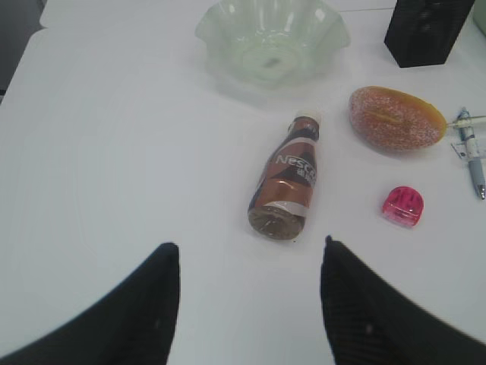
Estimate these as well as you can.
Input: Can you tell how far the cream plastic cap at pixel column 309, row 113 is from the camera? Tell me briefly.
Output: 0.447 m, roughly.
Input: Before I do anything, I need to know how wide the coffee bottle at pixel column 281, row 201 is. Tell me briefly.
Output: About 0.053 m, judging by the image.
